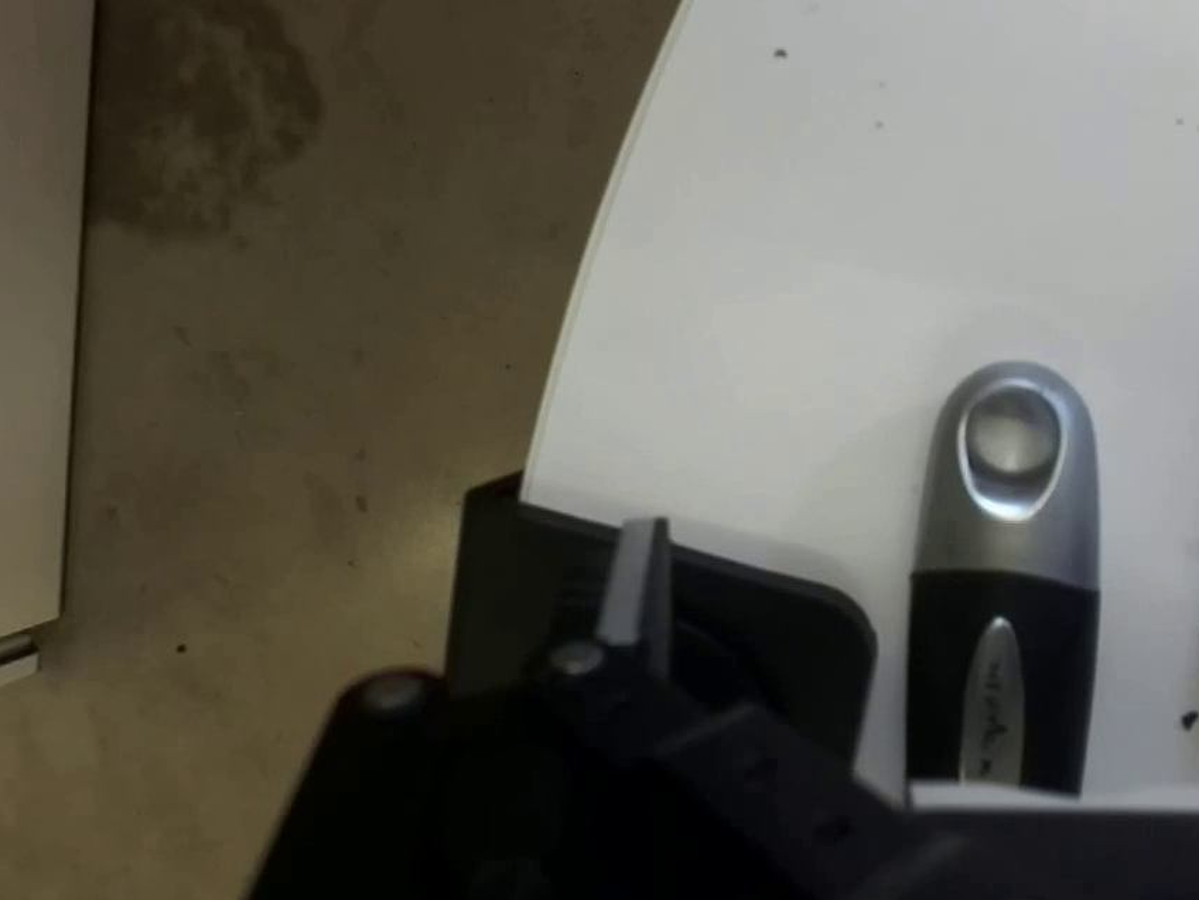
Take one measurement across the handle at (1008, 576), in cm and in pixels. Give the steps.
Real size ≈ 2.9 cm
Opposite edges: (911, 573), (1099, 580)
Size in the image = sqrt((1099 - 911)^2 + (580 - 573)^2) = 188 px
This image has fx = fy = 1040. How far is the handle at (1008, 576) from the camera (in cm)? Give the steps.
Depth = focal length * real size / size in the image = 1040 * 2.9 / 188 = 16.0 cm
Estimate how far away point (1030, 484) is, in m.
0.164
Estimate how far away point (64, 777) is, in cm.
128.5
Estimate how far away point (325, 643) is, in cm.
114.3
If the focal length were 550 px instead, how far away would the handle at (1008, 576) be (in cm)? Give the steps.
Depth = focal length * real size / size in the image = 550 * 2.9 / 188 = 8.5 cm
